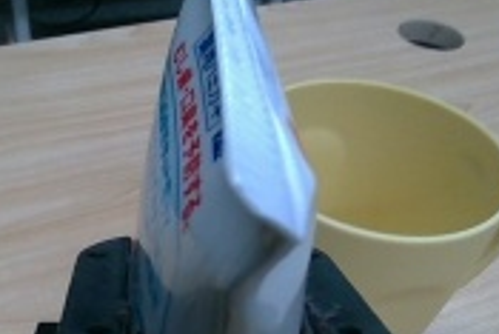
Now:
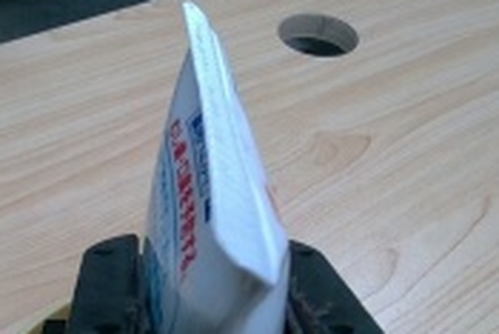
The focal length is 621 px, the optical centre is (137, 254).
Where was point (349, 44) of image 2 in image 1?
[456, 43]
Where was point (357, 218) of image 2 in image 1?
hidden
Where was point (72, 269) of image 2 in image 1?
hidden
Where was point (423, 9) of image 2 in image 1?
out of view
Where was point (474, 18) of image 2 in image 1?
out of view
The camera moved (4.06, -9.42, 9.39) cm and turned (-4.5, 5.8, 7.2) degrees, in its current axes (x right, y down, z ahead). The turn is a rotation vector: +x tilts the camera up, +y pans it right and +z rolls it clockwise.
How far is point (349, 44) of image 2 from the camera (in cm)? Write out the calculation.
Same point in image 1: (456, 43)
Lens distortion: small
With the camera's turn undone = (456, 43) rotated by (4.5, -5.8, -7.2) degrees = (358, -37)
Shift in y = -37 - 44 = -81 px
Pixels from centre = -37 - 254 = -291 px
Depth = (focal length * move down - pixels from centre * move ahead) / shift = (621 * (-9.42) - (-291) * 9.39) / (-81) = (-5849.82 - (-2732.49)) / (-81) = -3117.33 / (-81) = 38.5 cm
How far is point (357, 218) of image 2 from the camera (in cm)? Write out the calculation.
Same point in image 1: hidden, so can't triangulate
Estimated depth ≈ 28.4 cm
